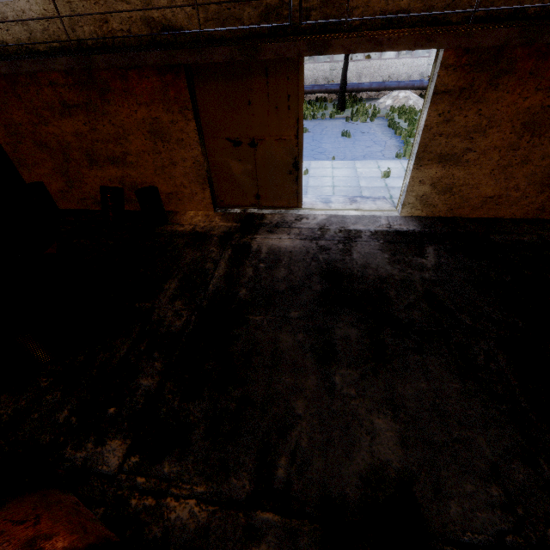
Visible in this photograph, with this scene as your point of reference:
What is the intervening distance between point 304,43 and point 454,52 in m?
3.75

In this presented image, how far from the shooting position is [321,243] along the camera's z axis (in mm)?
7062

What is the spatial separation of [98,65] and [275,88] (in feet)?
12.3

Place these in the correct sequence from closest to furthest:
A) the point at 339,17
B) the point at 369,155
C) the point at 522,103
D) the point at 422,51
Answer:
the point at 339,17 < the point at 522,103 < the point at 369,155 < the point at 422,51

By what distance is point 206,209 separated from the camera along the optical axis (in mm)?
8680

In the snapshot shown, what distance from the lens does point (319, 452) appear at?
3.52 m

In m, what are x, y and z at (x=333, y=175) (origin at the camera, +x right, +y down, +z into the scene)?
(2.43, -4.16, 11.52)

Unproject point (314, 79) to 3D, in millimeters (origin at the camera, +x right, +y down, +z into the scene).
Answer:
(3512, -17562, 24703)

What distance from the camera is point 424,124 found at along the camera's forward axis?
21.0 feet

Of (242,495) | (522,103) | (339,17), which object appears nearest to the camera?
(242,495)

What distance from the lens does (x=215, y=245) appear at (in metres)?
7.25

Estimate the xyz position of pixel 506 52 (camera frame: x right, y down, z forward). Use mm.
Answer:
(4579, -4392, 5438)

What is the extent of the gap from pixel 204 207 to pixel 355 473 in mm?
7687

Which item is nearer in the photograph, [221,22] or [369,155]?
[221,22]

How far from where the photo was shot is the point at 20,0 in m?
5.96

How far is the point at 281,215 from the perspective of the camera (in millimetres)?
8312

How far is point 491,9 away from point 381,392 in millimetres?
5203

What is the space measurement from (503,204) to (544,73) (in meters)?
2.88

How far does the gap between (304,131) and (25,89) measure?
13269mm

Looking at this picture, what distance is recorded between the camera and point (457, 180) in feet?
23.3

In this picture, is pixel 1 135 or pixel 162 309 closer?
pixel 162 309

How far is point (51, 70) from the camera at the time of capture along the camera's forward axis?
4.61m

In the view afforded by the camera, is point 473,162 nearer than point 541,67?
No
